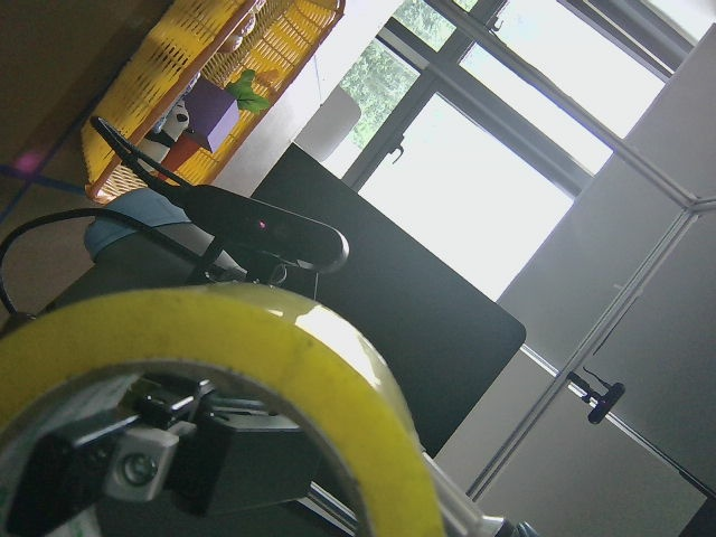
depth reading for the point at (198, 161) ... 0.746 meters.
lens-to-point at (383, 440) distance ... 0.132 meters.
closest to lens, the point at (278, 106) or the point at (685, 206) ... The point at (278, 106).
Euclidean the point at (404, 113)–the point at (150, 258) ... 2.621 meters.
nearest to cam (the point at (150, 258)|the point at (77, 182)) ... The point at (150, 258).
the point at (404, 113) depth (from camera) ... 2.775 meters.
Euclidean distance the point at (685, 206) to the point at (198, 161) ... 1.222 meters.
